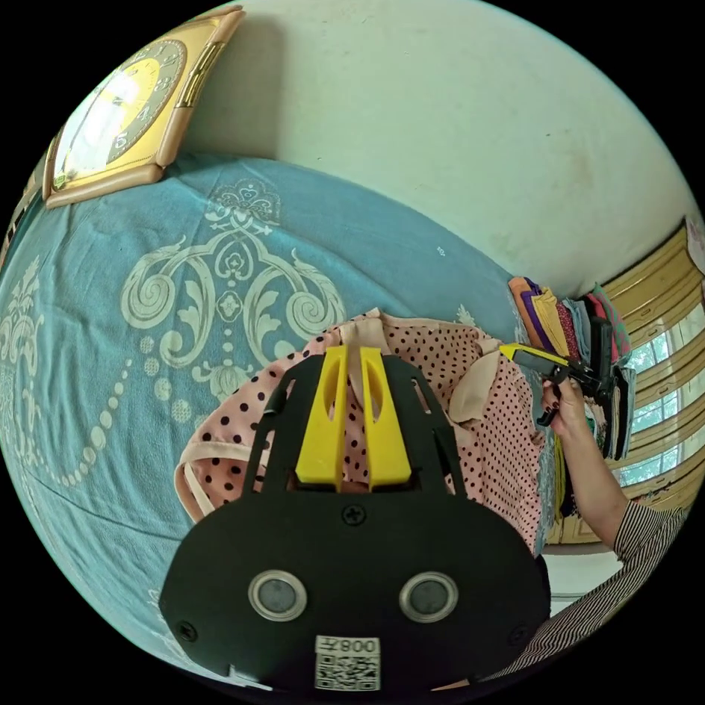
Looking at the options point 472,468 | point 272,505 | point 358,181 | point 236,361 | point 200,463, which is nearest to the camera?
point 272,505

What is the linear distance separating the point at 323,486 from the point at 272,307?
189 millimetres

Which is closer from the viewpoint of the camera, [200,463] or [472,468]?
[200,463]

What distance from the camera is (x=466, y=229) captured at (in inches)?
20.86

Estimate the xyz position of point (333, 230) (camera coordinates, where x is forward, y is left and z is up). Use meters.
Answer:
(0.287, 0.029, 0.185)

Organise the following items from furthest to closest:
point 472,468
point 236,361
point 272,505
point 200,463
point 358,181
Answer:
1. point 358,181
2. point 472,468
3. point 236,361
4. point 200,463
5. point 272,505

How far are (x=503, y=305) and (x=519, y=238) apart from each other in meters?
0.32

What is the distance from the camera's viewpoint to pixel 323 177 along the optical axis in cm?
33.1

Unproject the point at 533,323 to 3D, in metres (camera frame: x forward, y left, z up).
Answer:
(0.547, -0.613, 0.099)

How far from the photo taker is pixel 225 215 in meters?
0.21

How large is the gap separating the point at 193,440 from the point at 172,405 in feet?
0.13

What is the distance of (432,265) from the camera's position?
0.38 m

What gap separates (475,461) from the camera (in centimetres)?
25.2

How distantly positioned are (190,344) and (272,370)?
8.3 centimetres

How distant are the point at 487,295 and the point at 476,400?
0.34 meters

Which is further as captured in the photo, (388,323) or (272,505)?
(388,323)

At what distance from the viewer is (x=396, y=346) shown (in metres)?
0.25

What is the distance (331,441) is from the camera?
0.233ft

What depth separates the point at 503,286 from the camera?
23.26 inches

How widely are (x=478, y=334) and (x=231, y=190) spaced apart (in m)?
0.49

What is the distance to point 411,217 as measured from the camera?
41.5cm

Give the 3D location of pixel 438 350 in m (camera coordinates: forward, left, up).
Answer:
(0.295, -0.127, 0.003)

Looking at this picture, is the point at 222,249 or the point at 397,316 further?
the point at 397,316
